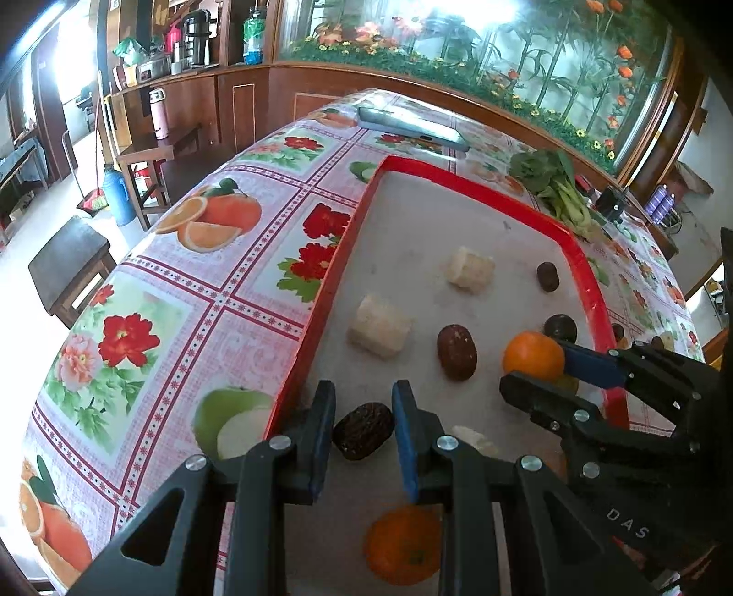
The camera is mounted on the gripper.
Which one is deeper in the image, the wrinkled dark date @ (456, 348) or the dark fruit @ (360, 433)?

the wrinkled dark date

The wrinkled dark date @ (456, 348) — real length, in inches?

1.1 inches

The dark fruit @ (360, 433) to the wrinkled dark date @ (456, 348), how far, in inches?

2.5 inches

